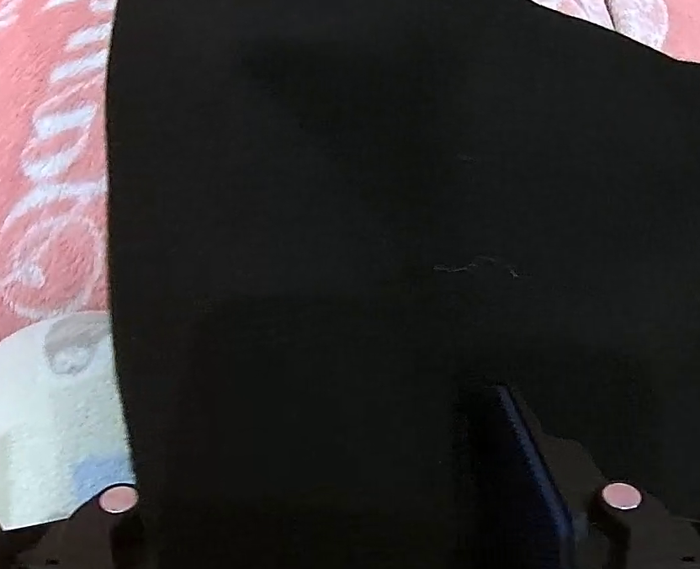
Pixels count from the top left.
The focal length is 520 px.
What's the z-distance of pixel [223, 304] from the camera? Give it in centimeters.
It's about 10.3 centimeters away.
Which sits closer to the camera, pixel [90, 143] or pixel [666, 438], in this frame?
I'd say pixel [666, 438].
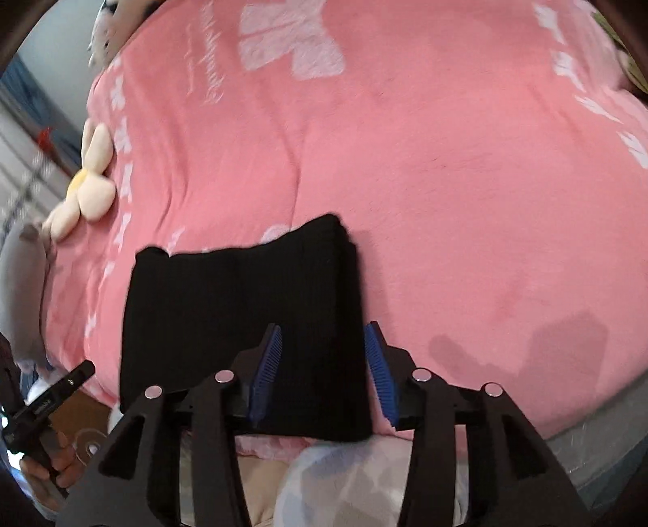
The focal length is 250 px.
What's the z-distance of pixel [403, 67] from the camera? Give it in centimeters.
It's about 29.4 centimeters away.
Which sits closer to the camera, pixel [204, 432] or pixel [486, 93], in this frame?
I'd say pixel [204, 432].
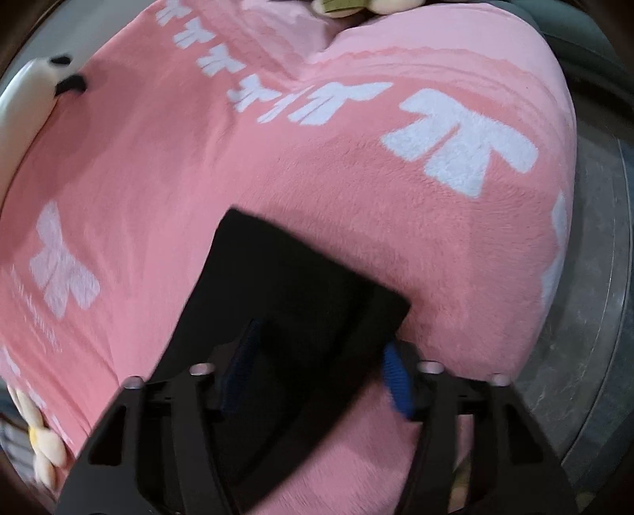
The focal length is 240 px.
What's the z-distance of pixel [125, 196] from the camera? Give it in centimeters.
It's about 34.3 centimeters away.
Which sits closer to the camera, pixel [501, 229] or pixel [365, 201], in this frame?
I'd say pixel [501, 229].
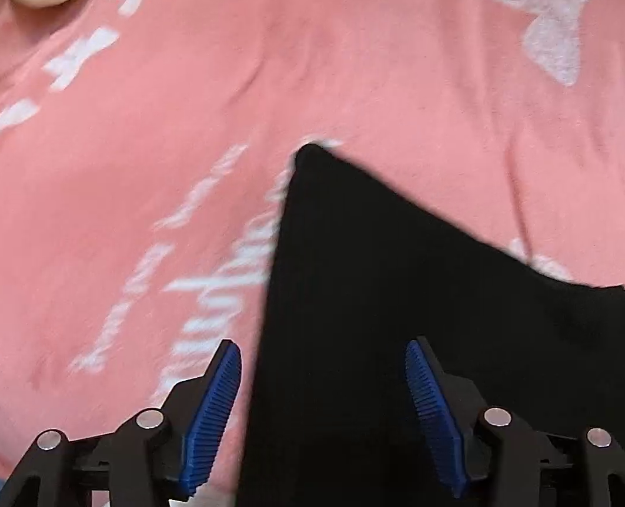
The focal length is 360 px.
What's the z-distance of pixel [591, 204] from the camera? Give it in centimeters.
It's about 32.1 centimeters away.
Which sits closer to the camera, pixel [434, 60] or pixel [105, 459], in this frame?
I'd say pixel [105, 459].
